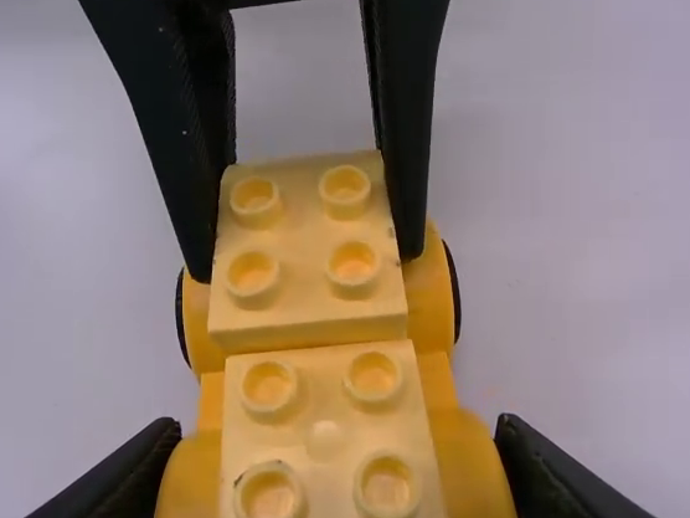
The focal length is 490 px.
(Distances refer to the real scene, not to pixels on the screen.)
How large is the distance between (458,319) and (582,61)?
141 mm

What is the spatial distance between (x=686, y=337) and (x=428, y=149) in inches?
3.51

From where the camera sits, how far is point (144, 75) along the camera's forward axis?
0.245 ft

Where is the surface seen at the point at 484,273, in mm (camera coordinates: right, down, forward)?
(38, 4, 135)

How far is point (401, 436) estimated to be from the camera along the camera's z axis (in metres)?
0.069

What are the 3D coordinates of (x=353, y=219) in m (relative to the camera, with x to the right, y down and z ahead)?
(0.001, -0.007, 0.086)

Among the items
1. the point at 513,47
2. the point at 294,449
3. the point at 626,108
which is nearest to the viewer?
the point at 294,449

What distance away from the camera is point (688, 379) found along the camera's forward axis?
11.5 centimetres

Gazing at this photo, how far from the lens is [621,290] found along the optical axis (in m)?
0.130

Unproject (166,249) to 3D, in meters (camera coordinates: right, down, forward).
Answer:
(-0.054, -0.003, 0.145)

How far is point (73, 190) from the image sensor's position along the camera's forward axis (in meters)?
0.163

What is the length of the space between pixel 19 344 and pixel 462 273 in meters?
0.121

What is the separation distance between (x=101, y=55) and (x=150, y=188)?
0.100m

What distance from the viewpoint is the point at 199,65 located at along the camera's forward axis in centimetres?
10.6

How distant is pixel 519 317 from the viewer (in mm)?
126

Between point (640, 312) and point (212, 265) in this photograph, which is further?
point (640, 312)

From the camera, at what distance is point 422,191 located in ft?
0.276

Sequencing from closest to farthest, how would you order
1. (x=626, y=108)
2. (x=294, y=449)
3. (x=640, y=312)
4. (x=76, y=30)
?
(x=294, y=449), (x=640, y=312), (x=626, y=108), (x=76, y=30)

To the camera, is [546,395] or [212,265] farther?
[546,395]

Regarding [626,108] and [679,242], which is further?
[626,108]

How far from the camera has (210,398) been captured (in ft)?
0.299

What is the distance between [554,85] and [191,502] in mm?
186

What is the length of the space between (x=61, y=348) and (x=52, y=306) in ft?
0.050
